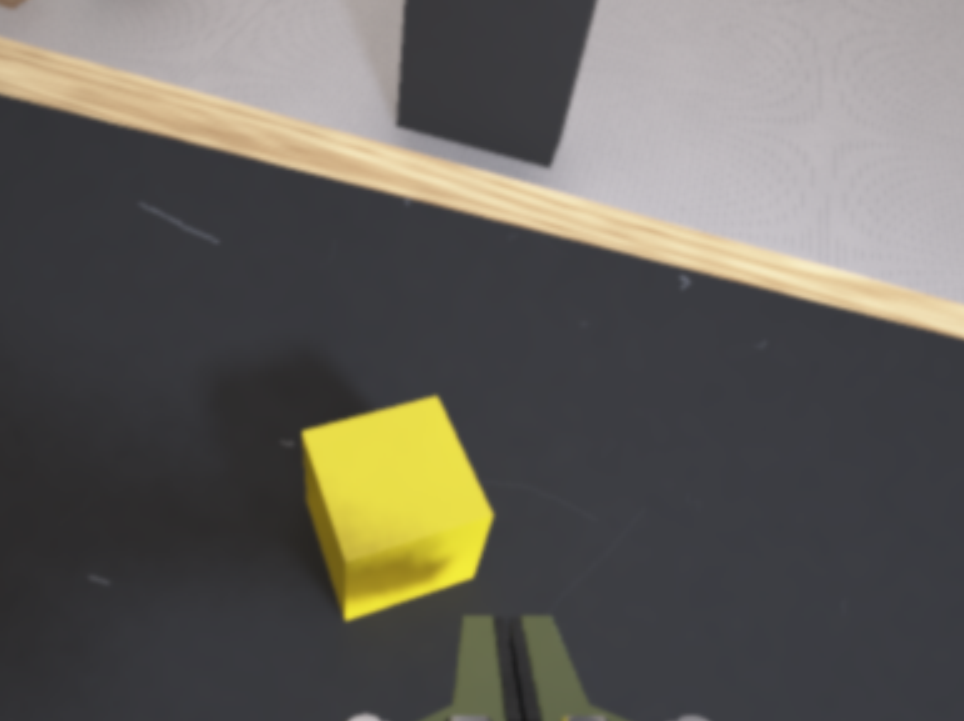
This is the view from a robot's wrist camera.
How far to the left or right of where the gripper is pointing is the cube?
left: 2.2 cm

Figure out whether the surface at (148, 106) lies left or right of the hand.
left

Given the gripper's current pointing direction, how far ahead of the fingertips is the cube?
1.4 cm

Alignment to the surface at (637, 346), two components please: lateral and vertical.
right: 4.5 cm and up: 4.5 cm

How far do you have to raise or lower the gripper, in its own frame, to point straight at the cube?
up: 2.2 cm

